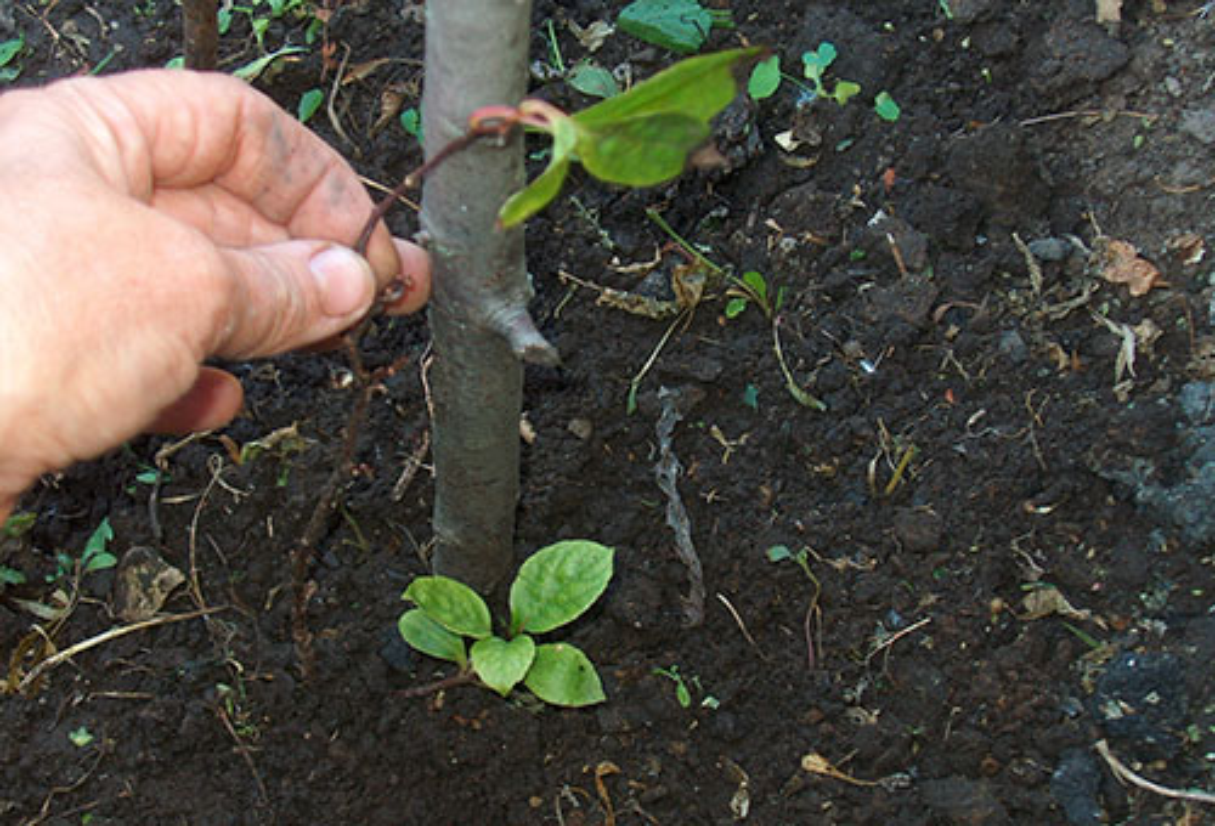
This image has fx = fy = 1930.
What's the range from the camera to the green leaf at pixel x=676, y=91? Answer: approximately 60.9 centimeters
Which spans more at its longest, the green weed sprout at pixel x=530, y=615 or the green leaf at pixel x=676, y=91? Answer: the green weed sprout
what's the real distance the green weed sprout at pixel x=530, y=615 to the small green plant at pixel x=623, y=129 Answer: approximately 33.0 centimeters
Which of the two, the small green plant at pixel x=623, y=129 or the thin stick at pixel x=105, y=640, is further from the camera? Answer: the thin stick
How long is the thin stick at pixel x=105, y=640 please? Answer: approximately 10.3 centimeters
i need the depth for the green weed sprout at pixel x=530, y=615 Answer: approximately 87.5 centimeters
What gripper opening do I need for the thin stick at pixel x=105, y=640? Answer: approximately 0.5 centimeters
